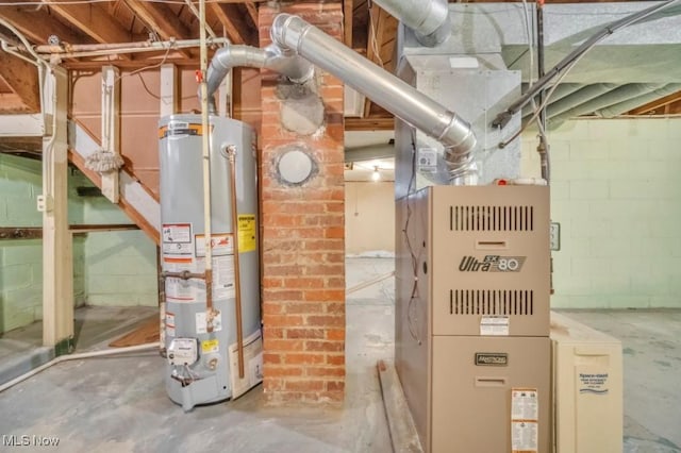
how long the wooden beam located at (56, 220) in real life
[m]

~1.9 m

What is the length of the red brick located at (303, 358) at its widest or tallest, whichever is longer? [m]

~0.2 m

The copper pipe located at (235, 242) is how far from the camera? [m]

~1.9 m

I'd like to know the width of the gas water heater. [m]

~0.5 m

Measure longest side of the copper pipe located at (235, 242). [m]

~1.2 m

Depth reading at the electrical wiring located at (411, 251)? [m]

~1.7 m

